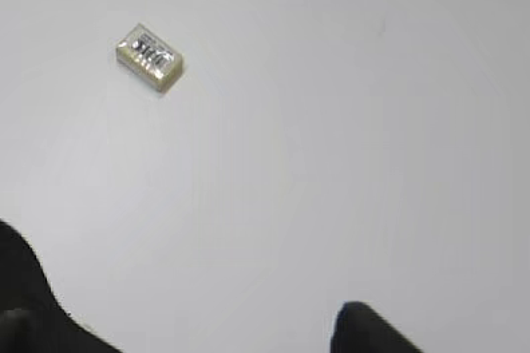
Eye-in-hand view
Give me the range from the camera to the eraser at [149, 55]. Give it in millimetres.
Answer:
approx. 351 mm
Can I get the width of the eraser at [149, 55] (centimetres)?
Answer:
approx. 2.2 cm
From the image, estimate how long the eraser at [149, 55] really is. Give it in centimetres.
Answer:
approx. 3.5 cm
